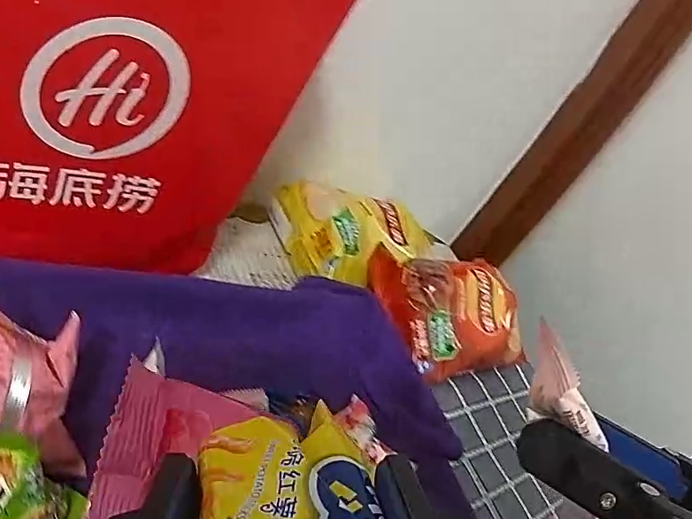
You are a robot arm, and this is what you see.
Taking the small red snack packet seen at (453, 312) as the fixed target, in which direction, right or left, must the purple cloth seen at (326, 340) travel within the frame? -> Right
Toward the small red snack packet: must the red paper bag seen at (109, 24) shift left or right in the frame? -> Right
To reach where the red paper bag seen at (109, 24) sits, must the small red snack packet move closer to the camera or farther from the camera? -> Closer
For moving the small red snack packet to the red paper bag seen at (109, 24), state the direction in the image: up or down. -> Up
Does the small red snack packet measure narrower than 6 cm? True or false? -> False
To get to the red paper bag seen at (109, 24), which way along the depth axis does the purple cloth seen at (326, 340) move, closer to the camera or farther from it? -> Closer
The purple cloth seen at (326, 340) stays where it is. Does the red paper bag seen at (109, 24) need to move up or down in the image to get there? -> Down
